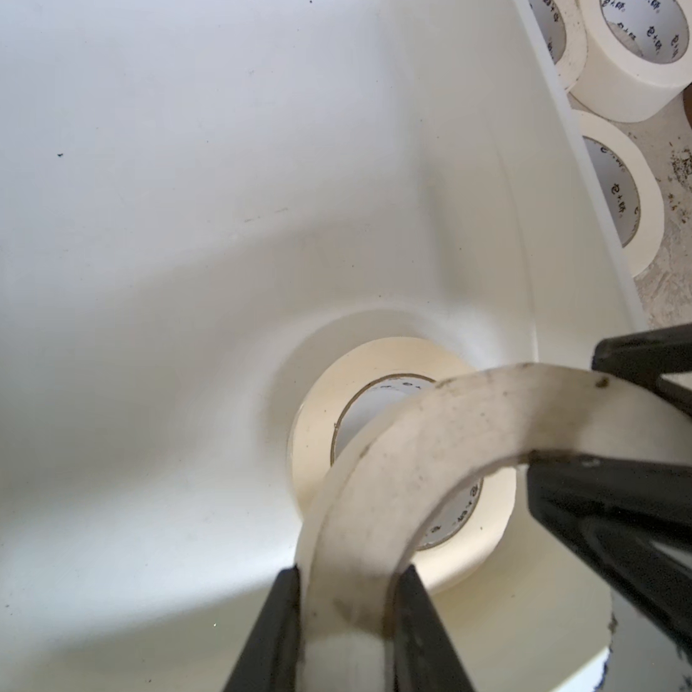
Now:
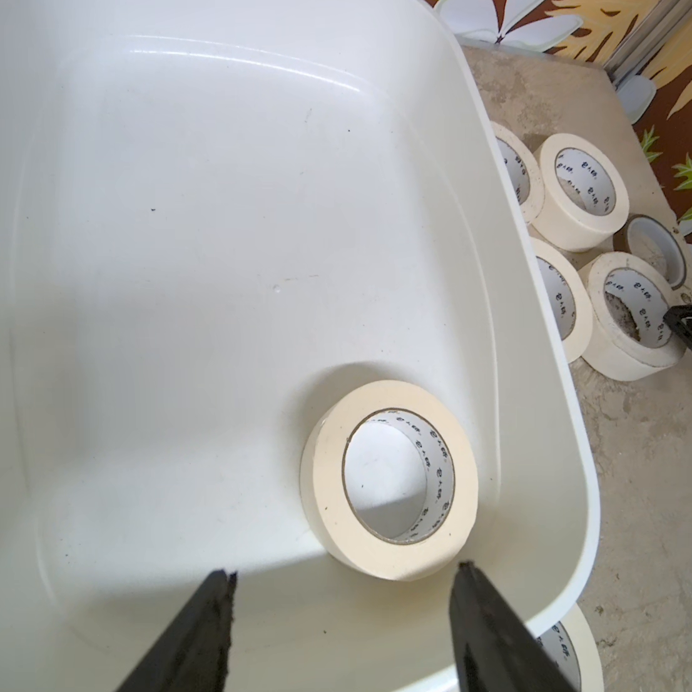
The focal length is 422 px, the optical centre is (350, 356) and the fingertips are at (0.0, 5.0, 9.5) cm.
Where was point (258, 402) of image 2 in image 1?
[226, 388]
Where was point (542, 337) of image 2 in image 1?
[599, 254]
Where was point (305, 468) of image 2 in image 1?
[290, 461]
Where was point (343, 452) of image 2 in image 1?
[330, 442]
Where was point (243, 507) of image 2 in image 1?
[219, 518]
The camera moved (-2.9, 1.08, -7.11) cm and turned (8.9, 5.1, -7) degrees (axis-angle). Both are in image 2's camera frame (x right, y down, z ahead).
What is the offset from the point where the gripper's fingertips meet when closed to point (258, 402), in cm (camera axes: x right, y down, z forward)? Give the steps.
Same point in image 1: (226, 388)
Lens distortion: small
Corrected for the turn = (226, 388) rotated by (-8.9, -5.1, 7) degrees = (173, 438)
Disparity in x = 173 - 258 = -85 px
Pixels from centre = 173 - 350 = -177 px
Depth = (focal length * move right - pixels from centre * move ahead) / disparity = (422 * (-2.9) - (-177) * (-7.11)) / (-85) = (-1223.8 - 1258.47) / (-85) = -2482.27 / (-85) = 29.2 cm
Right of the camera ≈ -6.4 cm
Down from the camera ≈ 3.0 cm
Offset = (right, down, depth) - fingertips = (-6.4, 3.0, 29.2) - (0.0, 5.0, 9.5) = (-6.4, -2.0, 19.7) cm
Is that point where the fingertips would close? no
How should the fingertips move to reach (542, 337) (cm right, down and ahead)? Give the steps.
Same point in image 1: (599, 254)
Lens distortion: small, but non-square pixels can throw off triangulation
Depth by eye ≈ 28.3 cm
Right of the camera = (x - centre x) * depth / focal length = (542 - 350) * 28.3 / 422 = 12.9 cm
Down from the camera = (y - centre y) * depth / focal length = (337 - 356) * 28.3 / 422 = -1.3 cm
Offset = (right, down, depth) - fingertips = (12.9, -1.3, 28.3) - (0.0, 5.0, 9.5) = (12.9, -6.3, 18.8) cm
Is that point where the fingertips would close? no
